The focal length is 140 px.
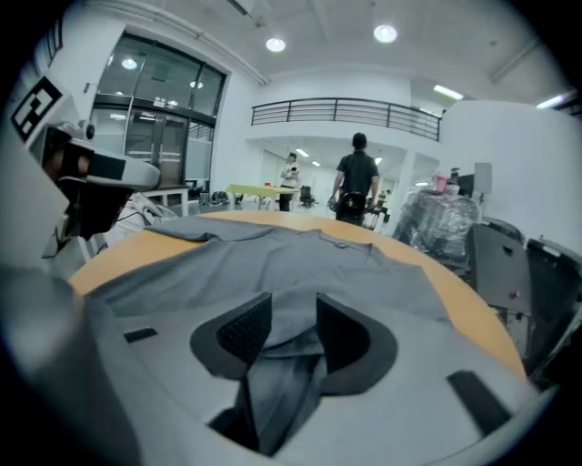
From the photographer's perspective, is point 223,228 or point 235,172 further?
point 235,172

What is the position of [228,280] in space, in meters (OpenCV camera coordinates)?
(-0.098, 0.081, 0.192)

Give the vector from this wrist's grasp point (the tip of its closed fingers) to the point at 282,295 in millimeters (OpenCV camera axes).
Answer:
(-8, 41, 73)

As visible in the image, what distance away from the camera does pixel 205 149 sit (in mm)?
3593

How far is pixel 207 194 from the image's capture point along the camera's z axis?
12.555ft

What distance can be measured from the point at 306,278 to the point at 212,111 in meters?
5.581

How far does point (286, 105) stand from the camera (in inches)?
144.05

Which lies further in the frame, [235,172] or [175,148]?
[235,172]

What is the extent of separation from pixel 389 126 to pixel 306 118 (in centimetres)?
245.7

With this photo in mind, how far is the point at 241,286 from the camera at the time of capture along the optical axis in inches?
7.28

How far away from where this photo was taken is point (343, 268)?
11.00 inches

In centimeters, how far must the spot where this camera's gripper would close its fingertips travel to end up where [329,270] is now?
18.2

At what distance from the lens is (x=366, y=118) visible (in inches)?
115.15

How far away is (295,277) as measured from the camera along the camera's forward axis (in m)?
0.227

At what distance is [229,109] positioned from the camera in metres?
3.374

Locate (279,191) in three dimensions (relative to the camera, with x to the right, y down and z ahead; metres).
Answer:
(-0.212, -0.585, 2.157)

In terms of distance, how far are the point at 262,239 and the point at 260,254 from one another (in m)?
0.076

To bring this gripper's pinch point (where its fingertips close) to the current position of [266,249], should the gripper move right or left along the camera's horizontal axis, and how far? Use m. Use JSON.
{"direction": "left", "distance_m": 0.050}

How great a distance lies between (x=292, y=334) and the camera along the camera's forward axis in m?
0.127

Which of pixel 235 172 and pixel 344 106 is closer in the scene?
pixel 344 106

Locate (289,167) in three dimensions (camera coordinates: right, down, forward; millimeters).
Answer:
(-75, -1445, 3094)

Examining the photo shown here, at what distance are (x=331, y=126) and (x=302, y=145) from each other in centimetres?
168.5

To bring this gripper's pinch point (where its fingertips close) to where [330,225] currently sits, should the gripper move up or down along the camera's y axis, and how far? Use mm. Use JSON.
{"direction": "up", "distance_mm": 65}

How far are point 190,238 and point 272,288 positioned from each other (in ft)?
0.795

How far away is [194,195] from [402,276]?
5.135m

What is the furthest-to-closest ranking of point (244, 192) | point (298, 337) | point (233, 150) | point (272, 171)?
point (272, 171) → point (233, 150) → point (244, 192) → point (298, 337)

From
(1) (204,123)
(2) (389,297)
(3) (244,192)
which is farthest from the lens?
(1) (204,123)
